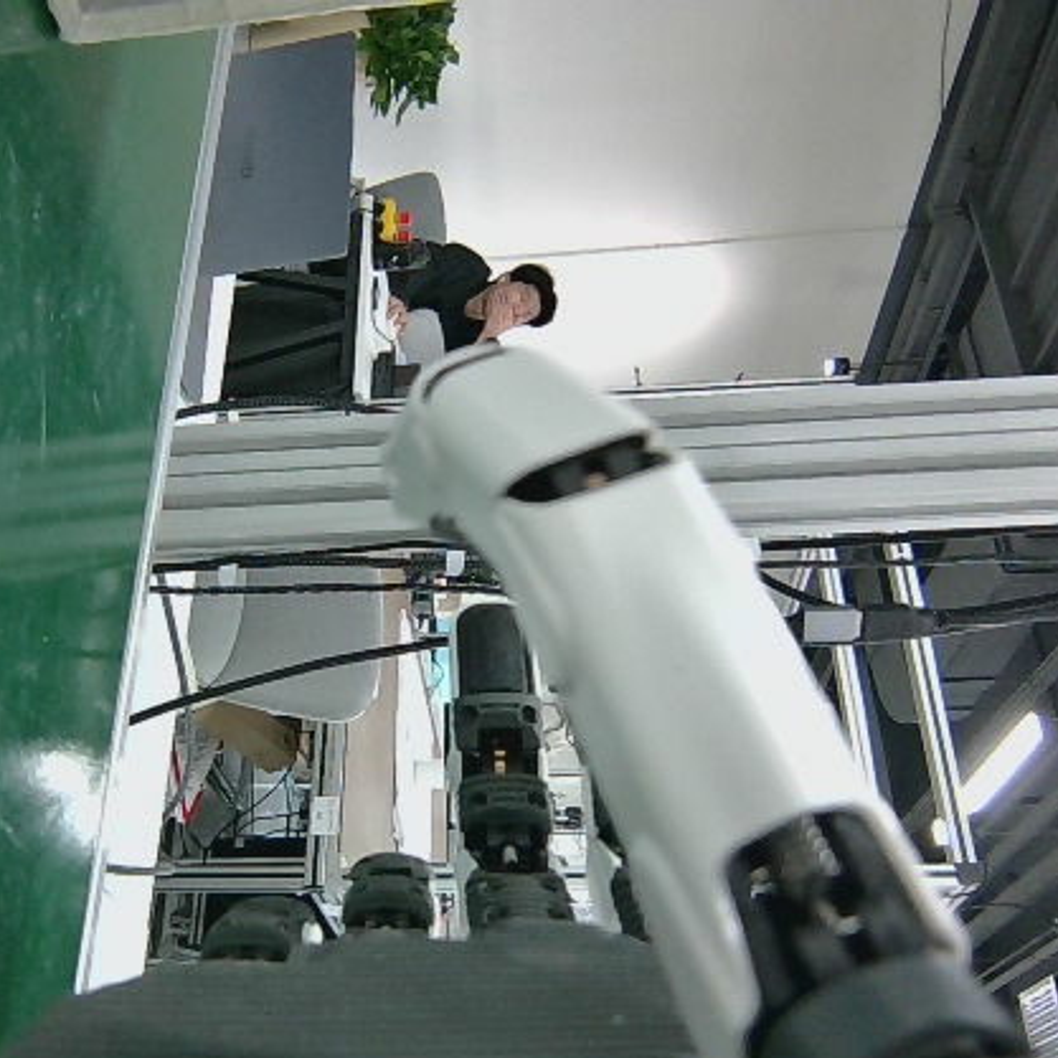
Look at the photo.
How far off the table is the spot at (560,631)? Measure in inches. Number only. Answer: 4.4
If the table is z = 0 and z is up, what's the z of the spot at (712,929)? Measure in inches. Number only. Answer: 4.8
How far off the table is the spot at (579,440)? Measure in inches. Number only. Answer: 4.5
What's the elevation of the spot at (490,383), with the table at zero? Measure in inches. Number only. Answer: 4.1
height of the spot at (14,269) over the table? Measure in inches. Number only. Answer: 0.0
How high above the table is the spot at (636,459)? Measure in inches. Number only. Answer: 4.8
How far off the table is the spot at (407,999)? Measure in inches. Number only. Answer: 3.8
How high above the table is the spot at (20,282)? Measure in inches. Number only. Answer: 0.0
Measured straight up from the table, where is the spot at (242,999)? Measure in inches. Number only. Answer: 3.2
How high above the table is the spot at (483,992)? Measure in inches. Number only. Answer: 4.0
